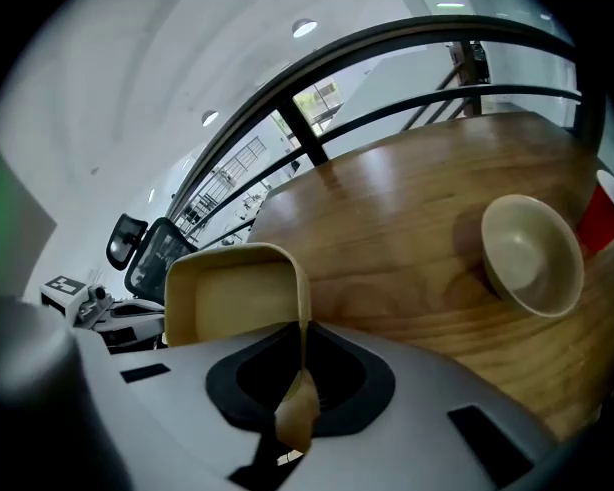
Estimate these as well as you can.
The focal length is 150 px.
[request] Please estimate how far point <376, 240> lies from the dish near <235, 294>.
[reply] Roughly 19.4 cm in a straight line.
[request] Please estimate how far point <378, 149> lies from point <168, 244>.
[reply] Roughly 109.3 cm in a straight line.
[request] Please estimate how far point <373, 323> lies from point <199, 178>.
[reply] Roughly 83.8 cm in a straight line.
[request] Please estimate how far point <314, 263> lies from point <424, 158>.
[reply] Roughly 30.1 cm in a straight line.
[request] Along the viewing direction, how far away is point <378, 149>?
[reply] Close to 32.9 cm.
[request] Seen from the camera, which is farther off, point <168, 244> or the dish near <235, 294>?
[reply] That would be point <168, 244>.
